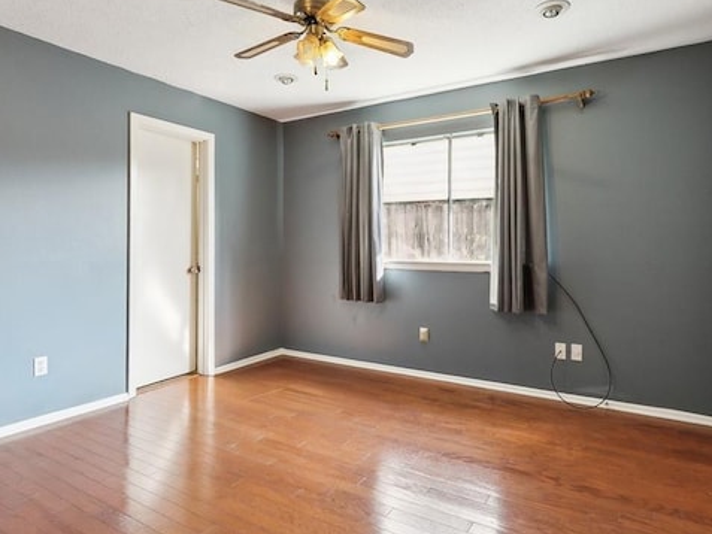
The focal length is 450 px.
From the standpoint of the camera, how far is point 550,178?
332cm

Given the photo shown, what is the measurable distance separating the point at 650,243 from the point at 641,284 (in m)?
0.28

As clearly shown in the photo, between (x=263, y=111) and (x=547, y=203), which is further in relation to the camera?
(x=263, y=111)

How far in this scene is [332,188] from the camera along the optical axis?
4.50 meters

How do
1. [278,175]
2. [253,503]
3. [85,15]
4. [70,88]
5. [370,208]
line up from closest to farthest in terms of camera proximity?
1. [253,503]
2. [85,15]
3. [70,88]
4. [370,208]
5. [278,175]

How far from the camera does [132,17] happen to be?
2667mm

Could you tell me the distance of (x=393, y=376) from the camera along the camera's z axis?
4.07 m

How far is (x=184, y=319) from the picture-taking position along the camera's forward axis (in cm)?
419

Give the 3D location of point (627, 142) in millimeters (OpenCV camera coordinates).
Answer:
(1884, -863, 3015)

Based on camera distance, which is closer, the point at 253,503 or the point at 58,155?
the point at 253,503

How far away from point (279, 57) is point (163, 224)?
1746 millimetres

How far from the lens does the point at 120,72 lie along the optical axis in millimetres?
3440

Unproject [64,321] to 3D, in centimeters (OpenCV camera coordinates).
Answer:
(-195, 36, 319)

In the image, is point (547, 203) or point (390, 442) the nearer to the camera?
point (390, 442)

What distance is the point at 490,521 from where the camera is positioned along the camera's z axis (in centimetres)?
188

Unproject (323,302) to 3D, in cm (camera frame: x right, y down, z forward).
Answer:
(-32, 35, 460)

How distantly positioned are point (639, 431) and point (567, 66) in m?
2.54

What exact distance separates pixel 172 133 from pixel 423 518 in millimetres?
3462

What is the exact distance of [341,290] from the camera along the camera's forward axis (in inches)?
168

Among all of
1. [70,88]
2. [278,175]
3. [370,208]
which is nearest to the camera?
[70,88]

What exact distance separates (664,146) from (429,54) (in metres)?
1.70

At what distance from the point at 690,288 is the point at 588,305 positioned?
0.62 m

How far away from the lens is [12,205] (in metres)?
2.92
